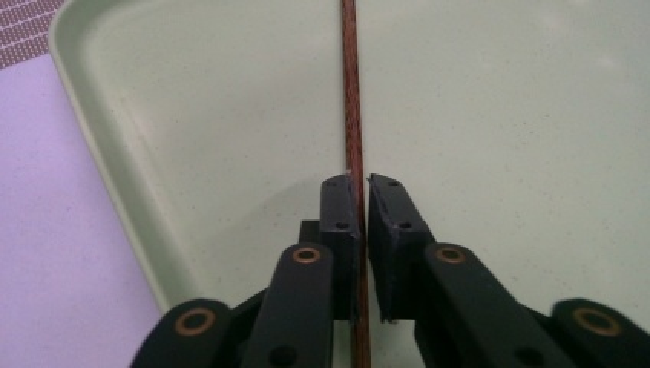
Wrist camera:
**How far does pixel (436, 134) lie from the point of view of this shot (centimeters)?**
13.3 centimeters

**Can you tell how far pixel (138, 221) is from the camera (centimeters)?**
10.7 centimeters

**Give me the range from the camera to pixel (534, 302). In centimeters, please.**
10.7 centimeters

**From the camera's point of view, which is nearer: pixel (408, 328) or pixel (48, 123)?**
pixel (408, 328)

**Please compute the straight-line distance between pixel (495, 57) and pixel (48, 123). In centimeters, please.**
19.3 centimeters

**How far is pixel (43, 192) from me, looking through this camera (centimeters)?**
12.0 centimeters

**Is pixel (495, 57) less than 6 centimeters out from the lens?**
no

